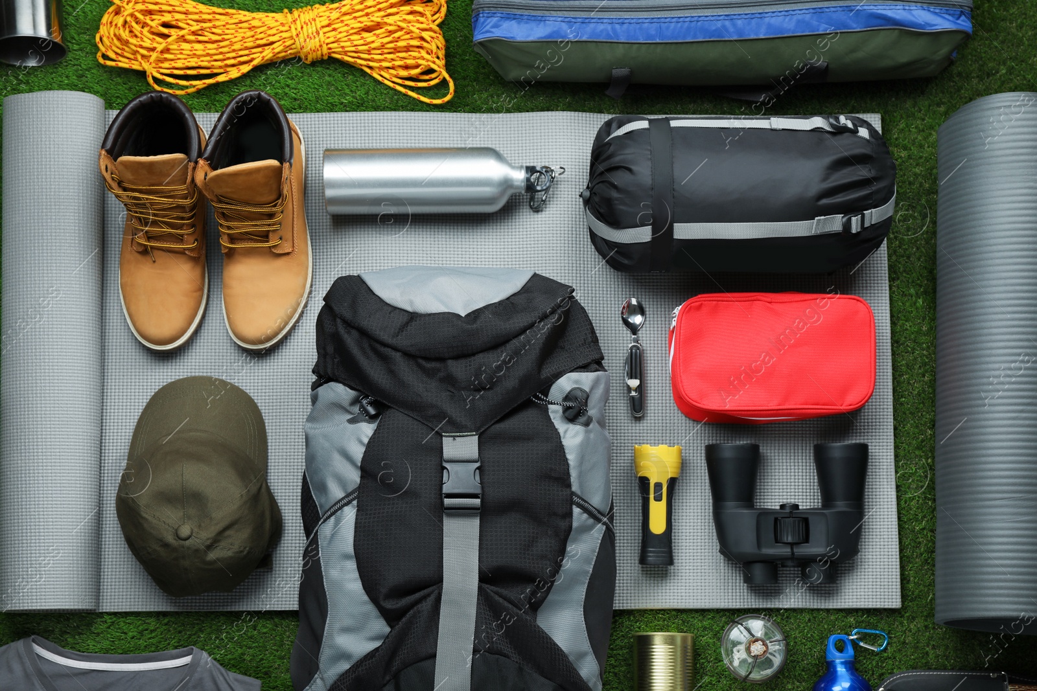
1. Let's figure out how wide the olive green cap is. In cm, please.
About 16 cm
2. Planning a pinch grasp: is the tan hiking boot at (x=259, y=217) narrower than the 17 cm finger gap? True or false?
True
3. Width of the stainless steel water bottle at (x=428, y=181) please. In cm, please.
About 7 cm
4. the black binoculars broader than 31 cm
True or false?
False
5. How far away from the viewer does the black sleeping bag in stuff sack at (x=737, y=193) sit (cm)?
About 135 cm
6. real length of the tan hiking boot at (x=259, y=217) (cm)?
About 30 cm
